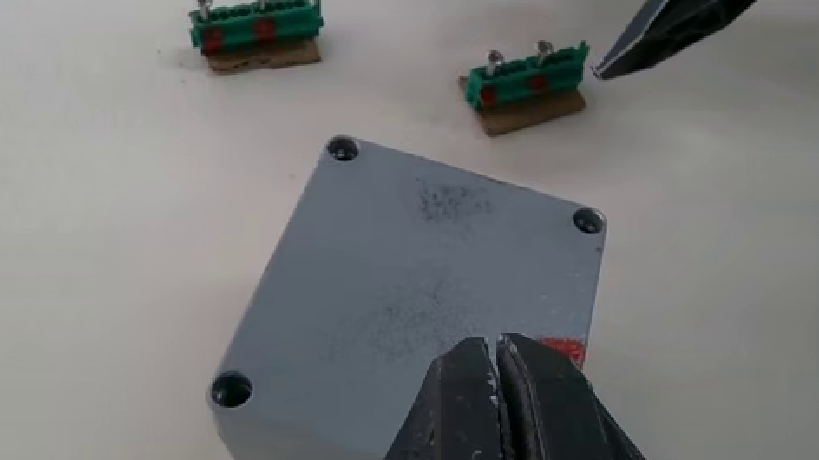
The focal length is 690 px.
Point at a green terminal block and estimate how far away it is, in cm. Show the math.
Position in the image: (498, 84)
Edge pixels: (465, 90), (583, 62)
Span in the image = √((583 - 465)² + (90 - 62)²) = 121 px
Physical span ≈ 4.2 cm
Distance = focal length × physical span / span in the image = 690 × 4.2 / 121 = 24.0 cm
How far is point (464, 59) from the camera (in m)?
0.26
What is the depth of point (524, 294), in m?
0.14
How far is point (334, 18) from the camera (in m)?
0.26
